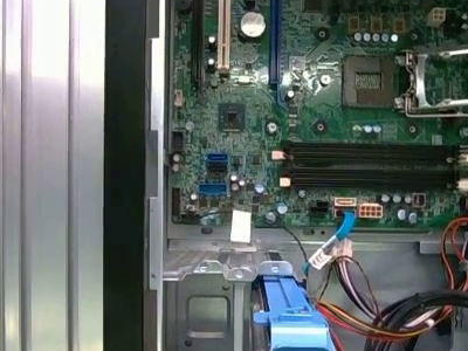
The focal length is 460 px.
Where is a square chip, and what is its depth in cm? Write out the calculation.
Pixel: (369, 75)
Edge pixels: (367, 56), (367, 107)
Apparent size = 107 − 56 = 51 px
Actual size ≈ 4.1 cm
Distance = focal length × actual size / apparent size = 460 × 4.1 / 51 = 37.0 cm
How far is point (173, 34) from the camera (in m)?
0.376
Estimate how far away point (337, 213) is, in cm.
37.6
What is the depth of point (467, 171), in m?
0.365
